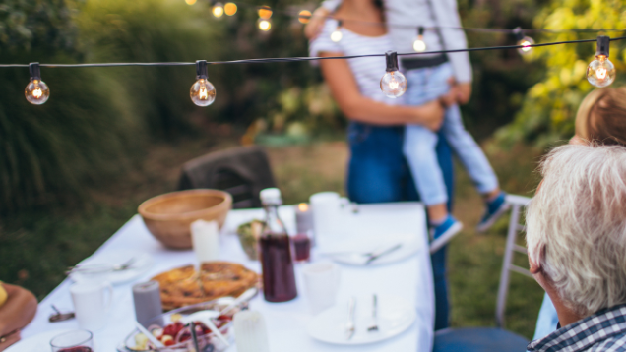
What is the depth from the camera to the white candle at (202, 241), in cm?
193.3
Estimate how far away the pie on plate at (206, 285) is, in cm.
174.2
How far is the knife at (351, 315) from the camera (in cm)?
146.4
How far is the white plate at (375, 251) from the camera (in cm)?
195.9
